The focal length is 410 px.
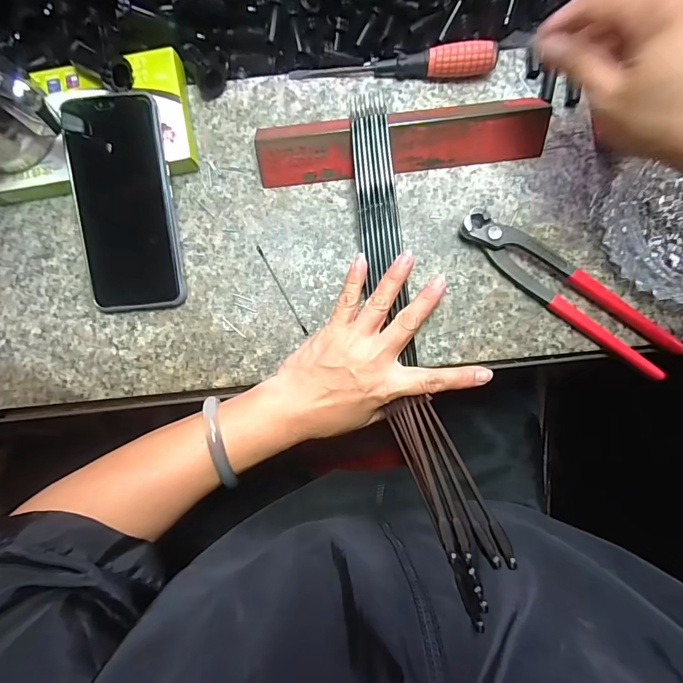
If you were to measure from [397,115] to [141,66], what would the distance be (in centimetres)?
20.7

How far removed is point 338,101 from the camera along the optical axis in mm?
356

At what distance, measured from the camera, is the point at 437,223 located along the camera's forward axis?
1.131 feet

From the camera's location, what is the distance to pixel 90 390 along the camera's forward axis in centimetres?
33.0

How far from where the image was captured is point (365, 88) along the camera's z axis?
35.6 centimetres

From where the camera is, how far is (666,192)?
33.6cm

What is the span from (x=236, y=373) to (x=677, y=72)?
1.053 feet

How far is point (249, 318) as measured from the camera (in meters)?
0.337

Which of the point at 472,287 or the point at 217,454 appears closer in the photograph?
the point at 217,454

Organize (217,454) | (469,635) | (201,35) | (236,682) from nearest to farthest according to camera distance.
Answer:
(236,682) < (469,635) < (217,454) < (201,35)

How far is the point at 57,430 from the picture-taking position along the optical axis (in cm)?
109.2

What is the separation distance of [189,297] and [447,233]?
8.69 inches

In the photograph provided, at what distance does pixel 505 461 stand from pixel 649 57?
376 millimetres

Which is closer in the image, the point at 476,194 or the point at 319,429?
the point at 319,429

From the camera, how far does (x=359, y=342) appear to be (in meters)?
0.301

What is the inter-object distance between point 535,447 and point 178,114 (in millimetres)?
497

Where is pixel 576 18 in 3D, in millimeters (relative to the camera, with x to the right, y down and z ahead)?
(132, -182, 245)

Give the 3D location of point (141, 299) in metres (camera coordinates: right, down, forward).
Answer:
(-0.161, -0.033, 0.326)

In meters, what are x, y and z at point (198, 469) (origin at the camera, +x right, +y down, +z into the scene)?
(-0.101, 0.091, 0.279)

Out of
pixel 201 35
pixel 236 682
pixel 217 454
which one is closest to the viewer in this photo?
pixel 236 682

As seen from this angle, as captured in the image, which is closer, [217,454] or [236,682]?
[236,682]

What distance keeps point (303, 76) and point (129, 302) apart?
9.37 inches

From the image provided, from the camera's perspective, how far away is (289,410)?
29.3 cm
